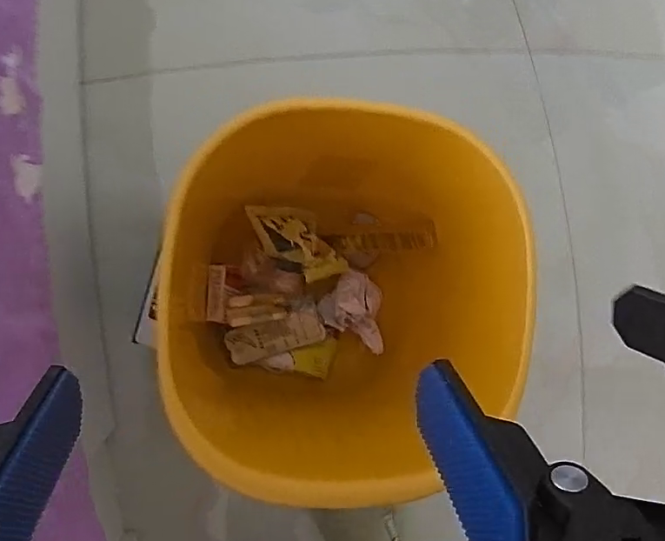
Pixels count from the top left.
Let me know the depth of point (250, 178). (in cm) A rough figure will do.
37 centimeters

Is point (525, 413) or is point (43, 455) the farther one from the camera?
point (525, 413)

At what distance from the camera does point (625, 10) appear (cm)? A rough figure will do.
79 centimeters

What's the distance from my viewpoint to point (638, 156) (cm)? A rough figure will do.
77 centimeters

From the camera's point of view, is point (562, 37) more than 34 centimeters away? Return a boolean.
true

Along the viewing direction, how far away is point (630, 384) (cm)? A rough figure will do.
75 centimeters

